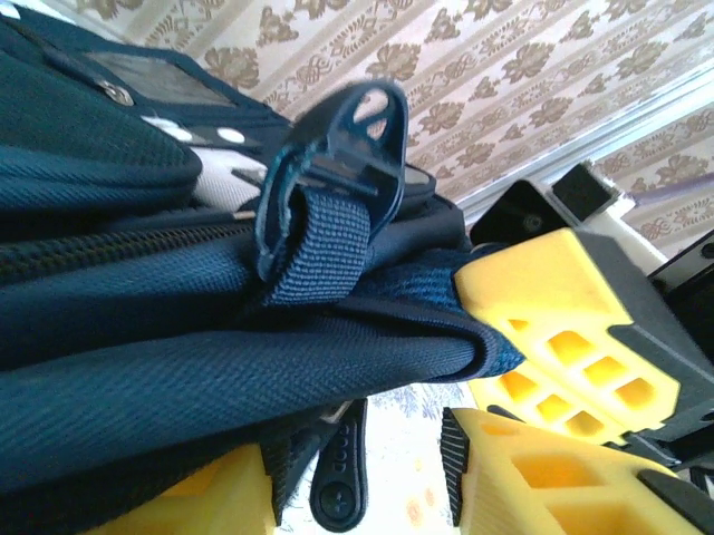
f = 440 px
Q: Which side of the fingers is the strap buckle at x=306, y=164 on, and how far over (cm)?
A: left 1.1 cm
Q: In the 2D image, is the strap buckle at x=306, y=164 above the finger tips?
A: yes
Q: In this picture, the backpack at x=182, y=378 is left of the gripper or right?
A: left
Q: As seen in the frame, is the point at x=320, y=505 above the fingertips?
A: no
